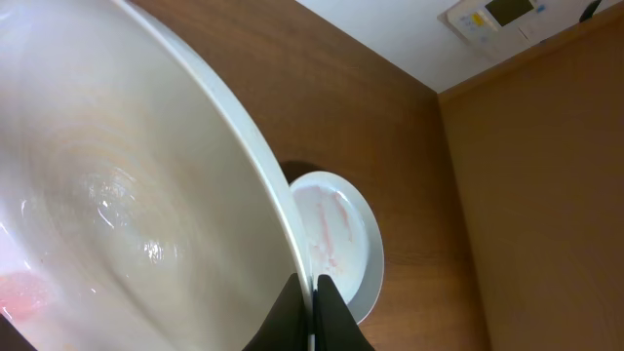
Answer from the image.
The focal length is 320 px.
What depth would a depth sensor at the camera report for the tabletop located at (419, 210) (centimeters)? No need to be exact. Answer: 58 centimetres
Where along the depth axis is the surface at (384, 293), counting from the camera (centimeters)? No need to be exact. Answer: 45 centimetres
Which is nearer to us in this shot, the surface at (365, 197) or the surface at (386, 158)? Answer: the surface at (365, 197)
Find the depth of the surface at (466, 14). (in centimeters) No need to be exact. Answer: 56 centimetres
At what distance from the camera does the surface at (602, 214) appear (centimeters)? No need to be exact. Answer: 53 centimetres
